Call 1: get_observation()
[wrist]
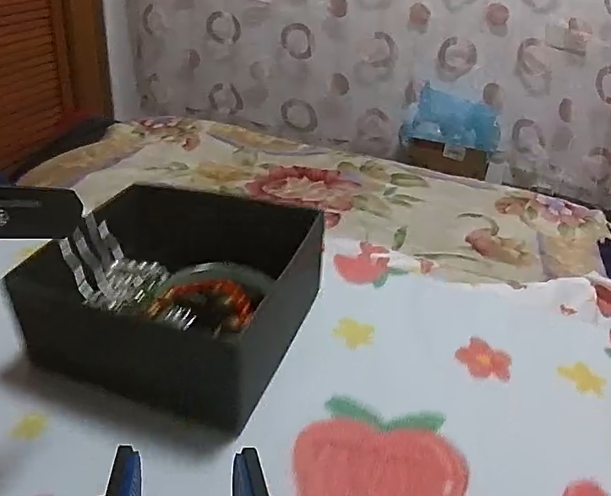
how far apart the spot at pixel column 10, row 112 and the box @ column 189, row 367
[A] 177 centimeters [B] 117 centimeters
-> [B]
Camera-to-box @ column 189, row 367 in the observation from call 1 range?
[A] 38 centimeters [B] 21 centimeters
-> [B]
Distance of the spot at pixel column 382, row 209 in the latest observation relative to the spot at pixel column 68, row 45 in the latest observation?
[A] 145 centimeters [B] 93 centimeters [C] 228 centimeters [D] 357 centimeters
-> [B]
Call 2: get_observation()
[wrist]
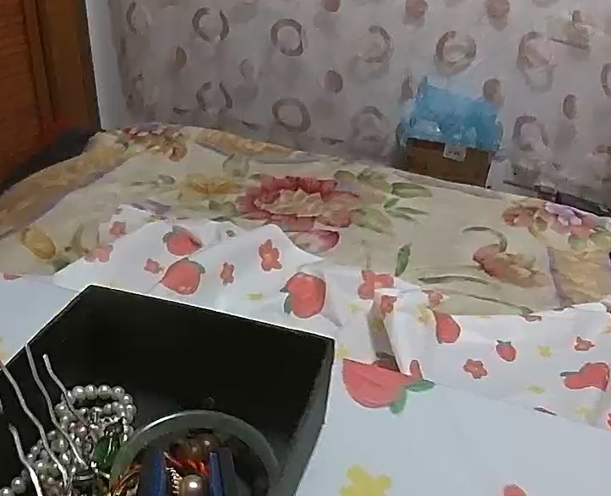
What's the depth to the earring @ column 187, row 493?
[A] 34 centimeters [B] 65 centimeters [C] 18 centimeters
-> [C]
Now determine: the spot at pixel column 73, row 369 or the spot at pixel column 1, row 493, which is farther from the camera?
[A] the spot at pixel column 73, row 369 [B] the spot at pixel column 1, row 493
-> [A]
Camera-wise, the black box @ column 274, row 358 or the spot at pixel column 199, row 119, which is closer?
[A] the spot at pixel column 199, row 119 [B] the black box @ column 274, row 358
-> [B]
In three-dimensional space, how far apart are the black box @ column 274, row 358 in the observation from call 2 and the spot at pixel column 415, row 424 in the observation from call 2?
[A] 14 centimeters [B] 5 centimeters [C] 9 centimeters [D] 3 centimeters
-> [C]
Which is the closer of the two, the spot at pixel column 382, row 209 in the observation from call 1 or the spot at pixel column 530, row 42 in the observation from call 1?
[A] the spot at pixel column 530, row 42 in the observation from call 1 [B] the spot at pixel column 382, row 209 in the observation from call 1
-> [B]
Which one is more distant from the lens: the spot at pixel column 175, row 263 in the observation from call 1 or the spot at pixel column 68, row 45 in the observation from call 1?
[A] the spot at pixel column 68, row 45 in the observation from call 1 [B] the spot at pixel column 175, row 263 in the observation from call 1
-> [A]
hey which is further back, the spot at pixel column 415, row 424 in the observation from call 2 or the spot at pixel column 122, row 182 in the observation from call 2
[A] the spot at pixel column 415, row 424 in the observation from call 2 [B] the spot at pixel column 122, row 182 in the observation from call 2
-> [B]
